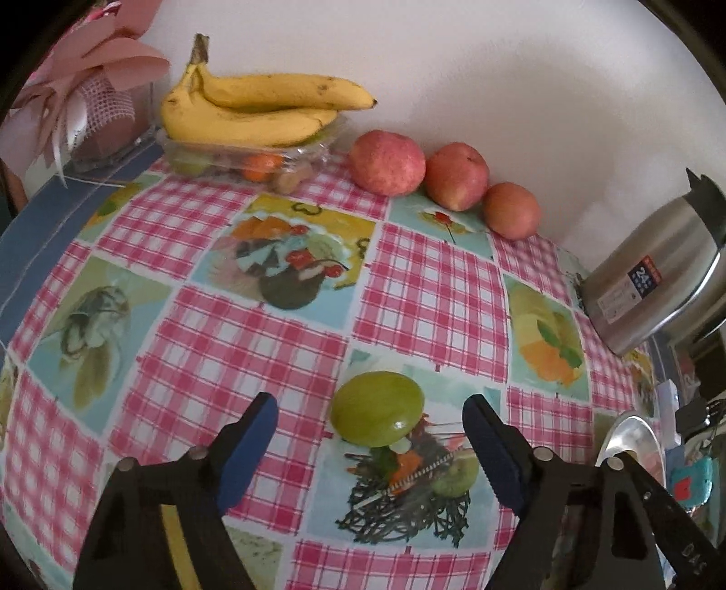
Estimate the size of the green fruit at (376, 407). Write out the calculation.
Actual span ≈ 4.0 cm
Opposite edges: (369, 448), (384, 370)
Span in pixels = √((384 − 369)² + (448 − 370)²) = 79 px
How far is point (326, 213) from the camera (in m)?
0.232
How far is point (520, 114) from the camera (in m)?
0.221
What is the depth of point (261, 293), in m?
0.175
